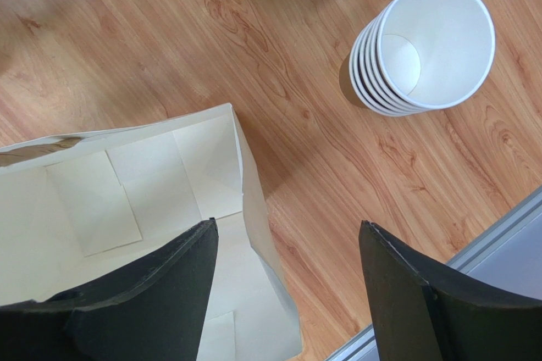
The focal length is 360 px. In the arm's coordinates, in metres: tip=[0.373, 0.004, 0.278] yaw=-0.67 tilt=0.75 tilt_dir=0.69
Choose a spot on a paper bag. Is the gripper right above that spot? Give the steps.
Paper bag: pixel (65, 203)
Spot straight below the gripper: (247, 171)
Error right in the picture ≈ -0.199 m
Error up in the picture ≈ -0.031 m
Picture right, in the arm's axes = (cos(yaw), sin(yaw)) = (cos(-0.67), sin(-0.67)) = (0.784, -0.621)
Picture up, in the arm's axes = (-sin(yaw), cos(yaw)) = (0.621, 0.784)
Move = error right * picture right + error up * picture up = -0.199 * (0.784, -0.621) + (-0.031) * (0.621, 0.784) = (-0.175, 0.099) m
New position = tip + move = (0.373, 0.004) + (-0.175, 0.099) = (0.198, 0.103) m
Length of the move = sqrt((-0.175)^2 + 0.099^2) = 0.201 m
Lined up (within 0.02 m)? 0.201 >= 0.02, so no
